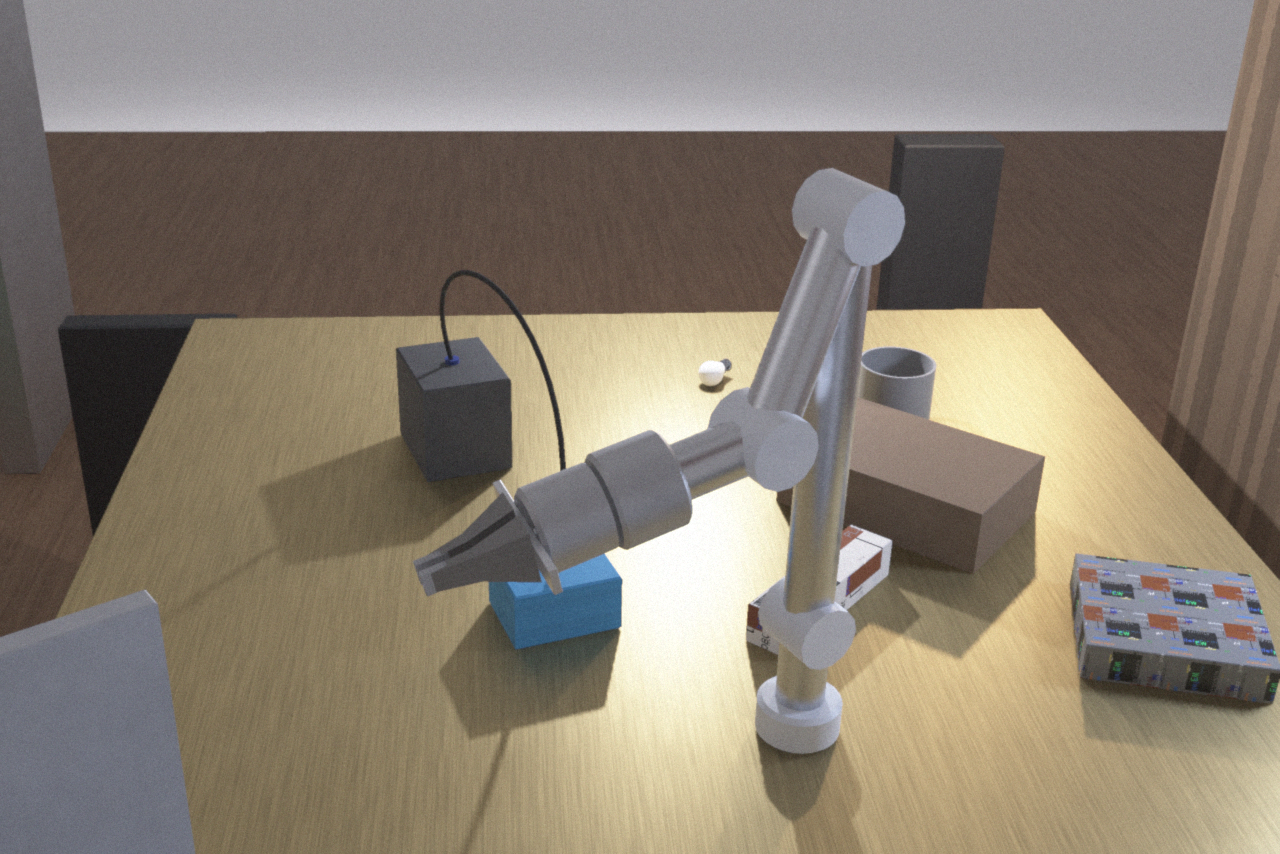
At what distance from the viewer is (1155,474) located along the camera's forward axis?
1629 millimetres

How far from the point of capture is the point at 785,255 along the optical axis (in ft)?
15.282

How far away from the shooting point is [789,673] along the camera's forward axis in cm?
116.7

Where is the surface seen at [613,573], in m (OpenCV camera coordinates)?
(-0.024, 0.133, 1.316)

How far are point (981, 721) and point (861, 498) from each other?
31.6 centimetres

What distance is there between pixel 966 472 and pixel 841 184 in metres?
0.562

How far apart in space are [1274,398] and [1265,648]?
69.7cm

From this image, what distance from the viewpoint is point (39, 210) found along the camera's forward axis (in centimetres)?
329.6

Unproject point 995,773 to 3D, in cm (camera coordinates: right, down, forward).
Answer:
(28.6, 27.9, 116.9)

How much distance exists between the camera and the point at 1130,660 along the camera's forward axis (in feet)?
4.158

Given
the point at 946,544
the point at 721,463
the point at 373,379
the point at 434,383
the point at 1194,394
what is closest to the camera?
the point at 721,463

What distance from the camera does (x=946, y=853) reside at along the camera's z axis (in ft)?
3.567

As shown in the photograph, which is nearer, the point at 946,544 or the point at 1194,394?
the point at 946,544

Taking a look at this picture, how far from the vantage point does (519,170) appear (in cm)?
540.3

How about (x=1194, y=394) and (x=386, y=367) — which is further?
(x=1194, y=394)

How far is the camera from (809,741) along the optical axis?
117.5 cm

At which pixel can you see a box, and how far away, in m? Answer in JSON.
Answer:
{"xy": [936, 486], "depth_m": 1.451}

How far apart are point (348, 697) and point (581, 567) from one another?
0.775 feet
